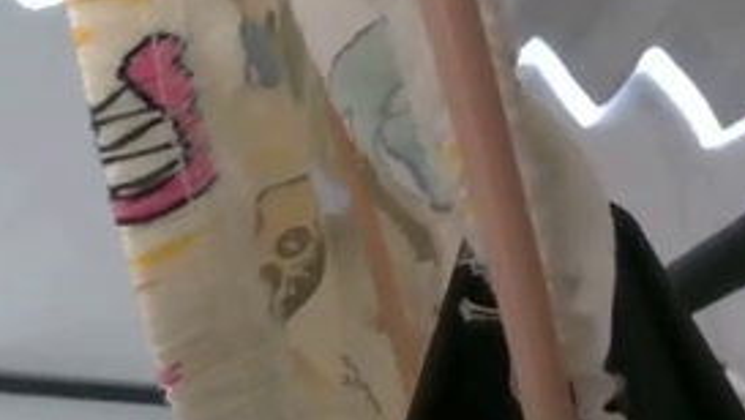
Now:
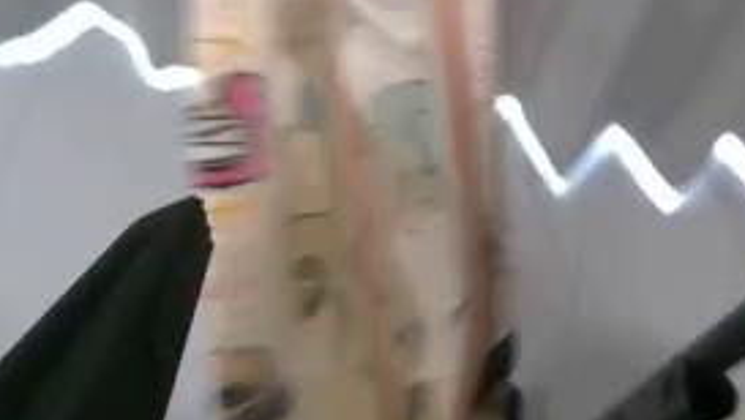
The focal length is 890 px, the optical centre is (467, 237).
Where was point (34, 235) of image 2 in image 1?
out of view
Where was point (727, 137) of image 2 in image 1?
[652, 52]
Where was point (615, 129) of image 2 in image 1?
[536, 42]
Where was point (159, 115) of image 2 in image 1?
[40, 38]
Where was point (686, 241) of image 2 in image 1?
[610, 155]
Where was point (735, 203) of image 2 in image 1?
[659, 113]
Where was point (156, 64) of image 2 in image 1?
out of view
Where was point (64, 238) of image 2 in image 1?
out of view
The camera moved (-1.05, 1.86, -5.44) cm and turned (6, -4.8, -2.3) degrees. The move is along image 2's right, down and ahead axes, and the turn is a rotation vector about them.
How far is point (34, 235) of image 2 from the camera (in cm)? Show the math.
In image 1: out of view, so can't triangulate
Estimated depth: about 113.5 cm
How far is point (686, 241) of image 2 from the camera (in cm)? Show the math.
In image 1: (610, 155)
Lens distortion: small
Corrected for the turn = (610, 155) rotated by (-6, 4.8, 2.3) degrees = (688, 255)
Parallax in y = 255 - 241 = 14 px
Pixels from centre = 255 - 237 = 18 px
Depth = (focal length * move down - pixels from centre * move ahead) / parallax = (890 * 1.86 - 18 * (-5.44)) / 14 = (1655.4 - (-97.92)) / 14 = 1753.32 / 14 = 125.2 cm
